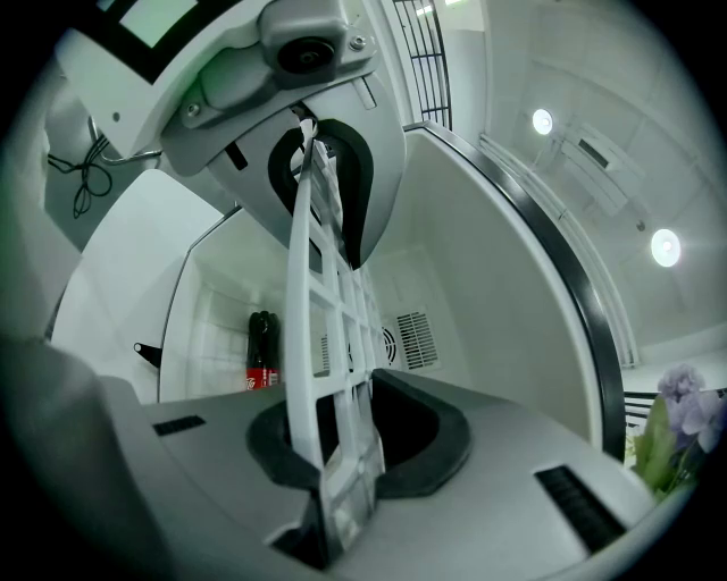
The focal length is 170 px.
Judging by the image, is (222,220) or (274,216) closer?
(274,216)

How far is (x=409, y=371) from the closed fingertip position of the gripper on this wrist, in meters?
0.179

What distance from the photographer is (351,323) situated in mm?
117

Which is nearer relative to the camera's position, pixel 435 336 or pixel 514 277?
pixel 514 277

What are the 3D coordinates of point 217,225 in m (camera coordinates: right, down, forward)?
(-0.236, -0.102, 0.219)

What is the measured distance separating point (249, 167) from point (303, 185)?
0.030 m

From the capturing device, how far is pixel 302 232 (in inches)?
3.45

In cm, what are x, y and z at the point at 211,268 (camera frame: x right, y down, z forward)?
(-28.3, -3.7, 25.8)

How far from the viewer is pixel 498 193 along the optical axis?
8.6cm

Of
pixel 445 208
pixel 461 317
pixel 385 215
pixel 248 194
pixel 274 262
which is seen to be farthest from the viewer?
pixel 274 262

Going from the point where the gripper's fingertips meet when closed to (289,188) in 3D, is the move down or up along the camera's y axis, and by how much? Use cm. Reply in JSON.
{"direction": "up", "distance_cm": 10.6}

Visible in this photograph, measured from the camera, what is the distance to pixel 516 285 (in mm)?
86

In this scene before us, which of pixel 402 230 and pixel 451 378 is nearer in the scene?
pixel 451 378

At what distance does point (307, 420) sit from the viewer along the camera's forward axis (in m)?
0.046

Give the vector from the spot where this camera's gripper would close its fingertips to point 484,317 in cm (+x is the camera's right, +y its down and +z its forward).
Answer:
(12.4, -2.5, 3.7)

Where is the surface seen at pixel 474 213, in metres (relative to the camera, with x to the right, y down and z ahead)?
(0.086, -0.058, 0.113)

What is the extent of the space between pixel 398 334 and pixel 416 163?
0.817ft

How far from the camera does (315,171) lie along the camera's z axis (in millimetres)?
117

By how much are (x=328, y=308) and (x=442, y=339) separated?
0.223 metres

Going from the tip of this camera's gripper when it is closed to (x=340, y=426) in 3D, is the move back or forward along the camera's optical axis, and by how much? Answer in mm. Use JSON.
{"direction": "back", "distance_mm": 40}

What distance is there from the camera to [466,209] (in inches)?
4.77

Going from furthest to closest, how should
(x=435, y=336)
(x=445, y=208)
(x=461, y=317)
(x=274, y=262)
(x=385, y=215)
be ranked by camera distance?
(x=274, y=262) → (x=435, y=336) → (x=461, y=317) → (x=445, y=208) → (x=385, y=215)

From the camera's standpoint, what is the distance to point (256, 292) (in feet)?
1.146

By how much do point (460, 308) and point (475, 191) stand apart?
153mm

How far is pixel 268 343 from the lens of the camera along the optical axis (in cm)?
30.9

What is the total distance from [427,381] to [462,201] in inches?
5.46

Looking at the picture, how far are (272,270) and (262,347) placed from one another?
0.504 feet
